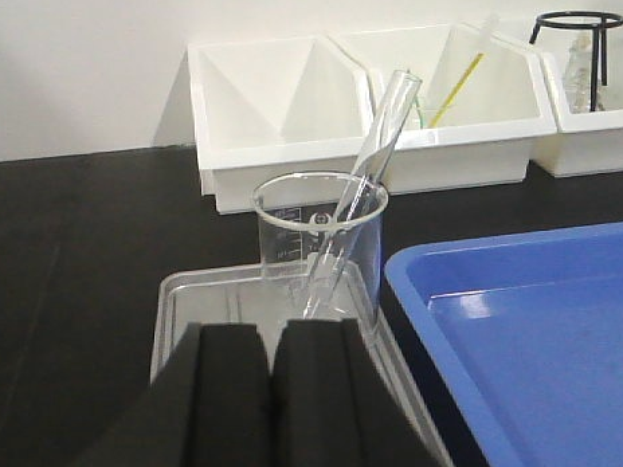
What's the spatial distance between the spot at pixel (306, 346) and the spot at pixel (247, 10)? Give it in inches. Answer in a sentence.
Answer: The distance is about 26.0 inches.
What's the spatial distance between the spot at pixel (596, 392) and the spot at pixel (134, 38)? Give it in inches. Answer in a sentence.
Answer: The distance is about 22.1 inches.
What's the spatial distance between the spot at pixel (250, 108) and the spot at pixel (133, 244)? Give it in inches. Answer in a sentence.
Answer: The distance is about 10.6 inches.
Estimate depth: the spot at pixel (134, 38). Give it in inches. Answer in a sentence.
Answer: It's 27.6 inches away.
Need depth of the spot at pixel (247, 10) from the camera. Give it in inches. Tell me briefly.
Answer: Depth: 28.0 inches.
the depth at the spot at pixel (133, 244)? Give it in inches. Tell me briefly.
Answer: Around 21.3 inches.
